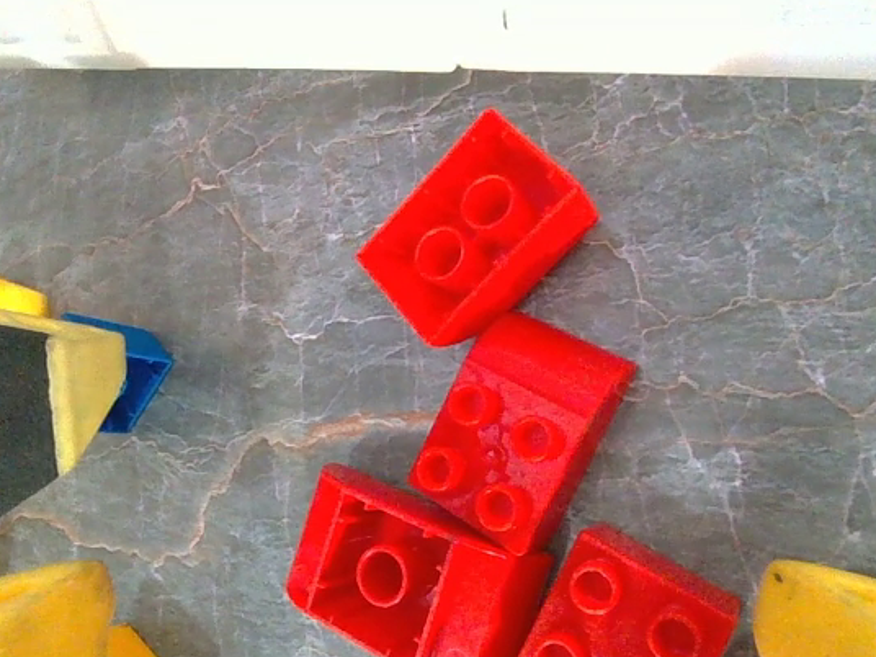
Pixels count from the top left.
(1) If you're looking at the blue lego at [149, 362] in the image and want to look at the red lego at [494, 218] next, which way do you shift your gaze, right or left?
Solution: Right
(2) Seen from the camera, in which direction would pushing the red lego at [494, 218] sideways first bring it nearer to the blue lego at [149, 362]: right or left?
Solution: Left
